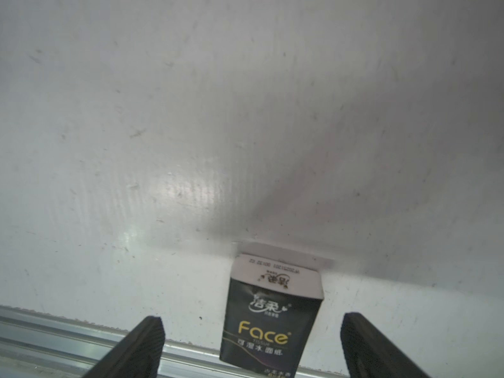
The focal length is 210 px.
Q1. From fingertips to the black packet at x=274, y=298, what's the distance? [cm]
A1. 1.8

